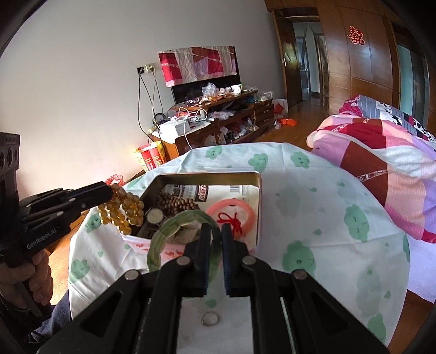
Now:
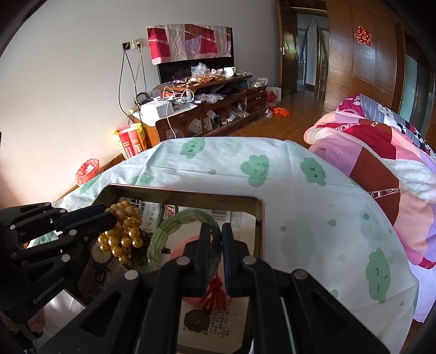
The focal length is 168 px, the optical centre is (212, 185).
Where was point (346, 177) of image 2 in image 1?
[327, 161]
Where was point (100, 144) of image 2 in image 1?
[122, 161]
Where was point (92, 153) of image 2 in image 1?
[115, 170]
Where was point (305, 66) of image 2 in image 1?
[308, 74]
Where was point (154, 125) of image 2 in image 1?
[174, 142]
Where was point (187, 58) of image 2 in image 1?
[197, 79]
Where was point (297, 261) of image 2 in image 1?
[287, 211]
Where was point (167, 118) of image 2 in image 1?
[185, 136]
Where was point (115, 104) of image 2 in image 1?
[135, 125]
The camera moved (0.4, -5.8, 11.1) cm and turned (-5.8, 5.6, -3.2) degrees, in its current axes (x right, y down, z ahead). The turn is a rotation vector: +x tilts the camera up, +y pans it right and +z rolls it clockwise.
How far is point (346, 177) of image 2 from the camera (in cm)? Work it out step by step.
Same point in image 1: (327, 161)
Lens distortion: too large to triangulate
Estimated depth ≈ 21.3 cm
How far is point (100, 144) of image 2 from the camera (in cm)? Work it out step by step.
Same point in image 1: (122, 161)
Lens distortion: too large to triangulate
Estimated depth ≈ 116.2 cm
